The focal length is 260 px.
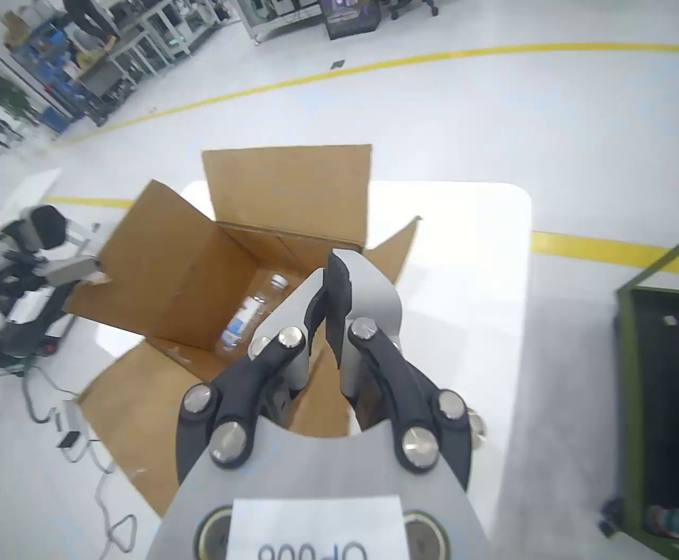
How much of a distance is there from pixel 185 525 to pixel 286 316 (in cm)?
6.3

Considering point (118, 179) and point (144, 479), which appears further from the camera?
point (118, 179)

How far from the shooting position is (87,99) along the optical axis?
3.446m

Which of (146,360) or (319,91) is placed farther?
(319,91)

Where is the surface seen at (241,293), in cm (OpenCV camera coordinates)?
(-19.1, 4.6, 56.8)

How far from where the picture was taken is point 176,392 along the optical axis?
32.4cm

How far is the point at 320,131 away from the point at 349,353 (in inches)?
77.16

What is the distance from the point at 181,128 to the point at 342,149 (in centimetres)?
302.8

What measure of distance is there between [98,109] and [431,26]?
4564mm

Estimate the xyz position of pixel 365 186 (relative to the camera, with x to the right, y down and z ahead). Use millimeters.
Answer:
(44, -103, 302)

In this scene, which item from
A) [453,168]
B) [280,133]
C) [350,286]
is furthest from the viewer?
[280,133]

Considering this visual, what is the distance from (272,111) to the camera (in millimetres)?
2093

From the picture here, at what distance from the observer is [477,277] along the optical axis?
0.416 m

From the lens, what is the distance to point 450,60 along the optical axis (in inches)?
64.10

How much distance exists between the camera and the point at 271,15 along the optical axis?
2630 mm

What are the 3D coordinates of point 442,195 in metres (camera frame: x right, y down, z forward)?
(0.231, -0.155, 0.502)

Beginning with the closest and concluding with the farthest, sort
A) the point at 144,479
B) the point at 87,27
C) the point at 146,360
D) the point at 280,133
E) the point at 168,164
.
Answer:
1. the point at 144,479
2. the point at 146,360
3. the point at 280,133
4. the point at 168,164
5. the point at 87,27

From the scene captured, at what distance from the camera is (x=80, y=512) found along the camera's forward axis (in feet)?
3.616

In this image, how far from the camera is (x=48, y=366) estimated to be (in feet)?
5.404

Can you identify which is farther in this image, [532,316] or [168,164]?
[168,164]

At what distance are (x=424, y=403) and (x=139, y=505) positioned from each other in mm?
1607

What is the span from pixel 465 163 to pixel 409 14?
77.04 inches

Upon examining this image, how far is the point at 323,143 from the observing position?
5.553 ft
